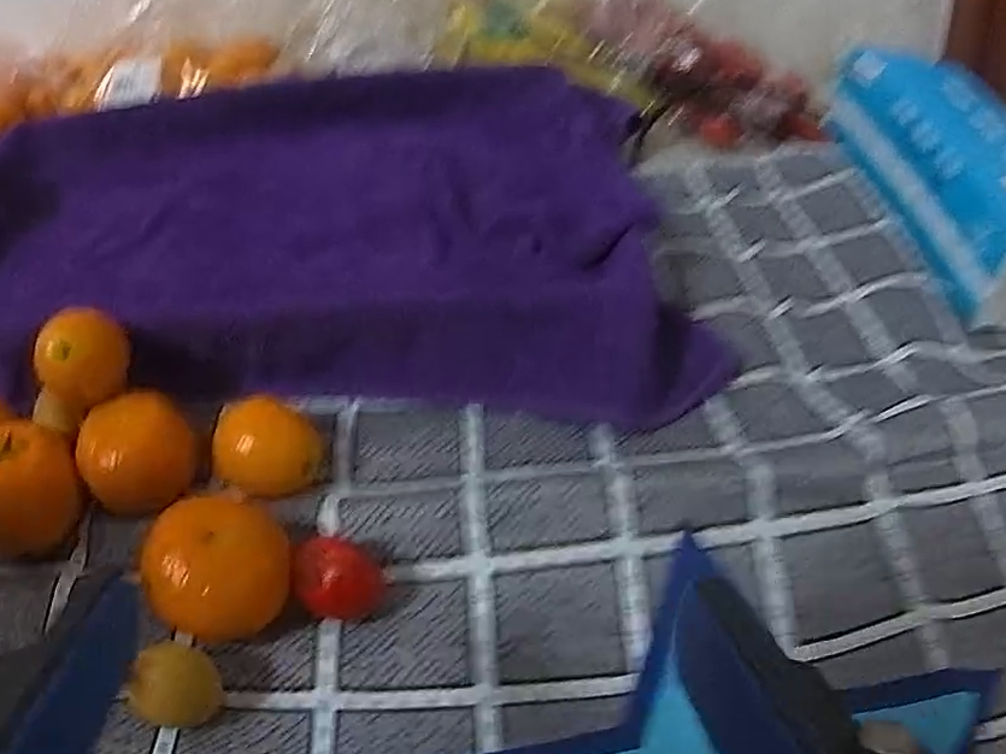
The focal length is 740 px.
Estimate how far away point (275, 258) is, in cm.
32.3
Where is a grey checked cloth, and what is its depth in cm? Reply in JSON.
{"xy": [930, 528], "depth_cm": 18.4}
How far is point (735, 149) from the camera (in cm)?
36.1
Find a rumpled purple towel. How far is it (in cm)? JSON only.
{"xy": [292, 236], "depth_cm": 33.4}
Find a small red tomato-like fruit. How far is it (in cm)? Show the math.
Pixel: (336, 576)
Opposite edges: (292, 575), (392, 582)
Apparent span = sqrt((392 - 292)^2 + (582 - 575)^2) = 100 px
Physical span ≈ 2.7 cm
Distance from the camera = focal length * physical span / apparent span = 740 * 2.7 / 100 = 20.0 cm
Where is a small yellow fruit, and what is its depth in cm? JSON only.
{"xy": [175, 684], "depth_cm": 17.1}
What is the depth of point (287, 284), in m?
0.307
